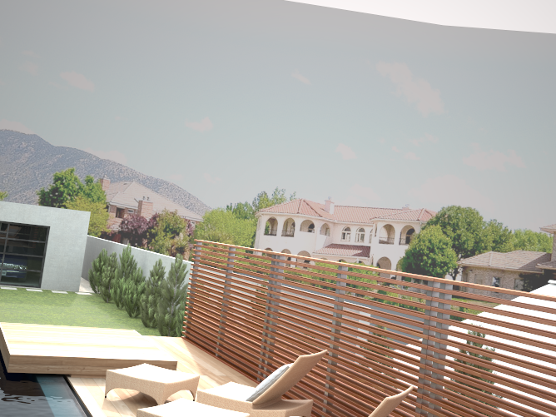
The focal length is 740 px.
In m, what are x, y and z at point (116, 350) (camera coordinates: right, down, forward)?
(-2.10, 1.84, 9.77)

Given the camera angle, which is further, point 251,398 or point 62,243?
point 62,243

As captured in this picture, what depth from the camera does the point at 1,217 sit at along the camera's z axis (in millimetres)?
24925

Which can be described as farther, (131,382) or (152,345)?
(152,345)

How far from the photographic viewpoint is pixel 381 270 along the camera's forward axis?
7.42 m

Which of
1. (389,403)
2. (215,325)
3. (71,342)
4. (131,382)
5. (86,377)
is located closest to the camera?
(389,403)

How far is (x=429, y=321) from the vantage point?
21.9 ft

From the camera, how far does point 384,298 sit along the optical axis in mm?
7321

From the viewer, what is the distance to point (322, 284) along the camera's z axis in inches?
337

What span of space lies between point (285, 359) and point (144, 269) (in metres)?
13.5

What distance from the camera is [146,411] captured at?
6.64 meters

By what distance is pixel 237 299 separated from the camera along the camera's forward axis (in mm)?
11067

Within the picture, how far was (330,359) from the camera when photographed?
8183mm

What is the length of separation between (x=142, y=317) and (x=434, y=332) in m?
12.8

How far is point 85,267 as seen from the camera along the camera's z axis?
31.5 m

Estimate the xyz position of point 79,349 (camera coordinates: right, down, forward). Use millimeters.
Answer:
(-2522, 1782, 9593)

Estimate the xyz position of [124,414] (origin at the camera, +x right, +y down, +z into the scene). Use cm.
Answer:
(-154, 206, 762)

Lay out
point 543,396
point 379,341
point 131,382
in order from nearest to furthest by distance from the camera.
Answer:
point 543,396, point 379,341, point 131,382

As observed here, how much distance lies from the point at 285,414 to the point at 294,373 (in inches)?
15.6

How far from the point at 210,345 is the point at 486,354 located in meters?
6.85

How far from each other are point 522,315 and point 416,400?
62.7 inches

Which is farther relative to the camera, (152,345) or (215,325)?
(215,325)

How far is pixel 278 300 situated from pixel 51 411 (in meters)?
3.24
